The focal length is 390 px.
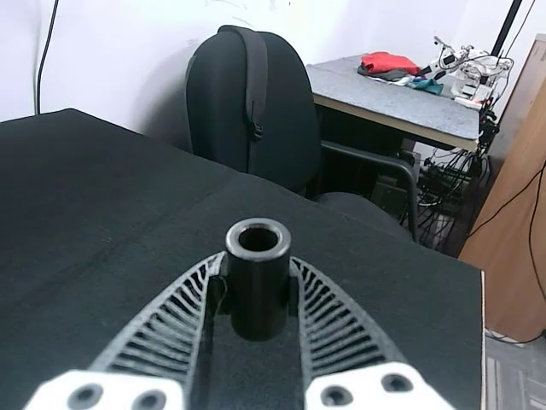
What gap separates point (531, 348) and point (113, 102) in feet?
5.522

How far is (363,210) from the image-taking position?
100.5 centimetres

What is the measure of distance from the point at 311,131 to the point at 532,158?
72.6 centimetres

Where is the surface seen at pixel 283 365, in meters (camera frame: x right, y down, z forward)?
(0.010, 0.112, 0.264)

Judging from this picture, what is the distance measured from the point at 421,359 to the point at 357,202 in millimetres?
759

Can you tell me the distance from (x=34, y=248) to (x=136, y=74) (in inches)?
22.82

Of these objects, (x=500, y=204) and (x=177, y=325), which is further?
(x=500, y=204)

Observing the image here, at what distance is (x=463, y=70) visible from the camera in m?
1.730

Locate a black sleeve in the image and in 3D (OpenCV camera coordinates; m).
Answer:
(256, 295), at (-0.004, 0.029, 0.117)

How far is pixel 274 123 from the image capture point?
1.039m

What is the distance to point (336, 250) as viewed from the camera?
0.394 metres

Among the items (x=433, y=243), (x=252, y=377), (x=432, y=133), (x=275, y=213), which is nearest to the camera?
(x=252, y=377)

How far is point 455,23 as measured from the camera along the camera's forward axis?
2.215 m

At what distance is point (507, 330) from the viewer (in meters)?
1.508

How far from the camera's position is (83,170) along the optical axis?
454 mm

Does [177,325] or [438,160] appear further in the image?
[438,160]

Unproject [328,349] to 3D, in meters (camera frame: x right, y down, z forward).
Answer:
(0.014, 0.035, 0.090)

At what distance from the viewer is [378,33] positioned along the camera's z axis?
247.8cm
